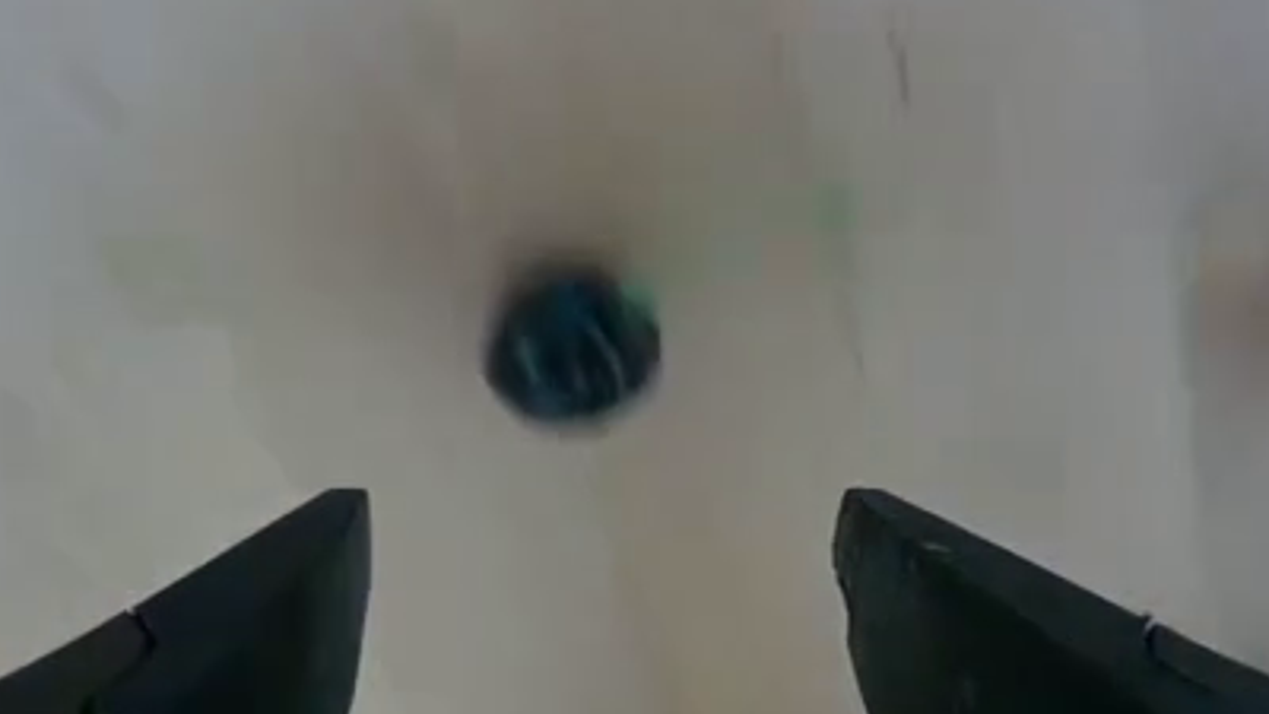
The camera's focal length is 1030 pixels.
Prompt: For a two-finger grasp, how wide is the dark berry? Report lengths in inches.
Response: Something like 1.1 inches.

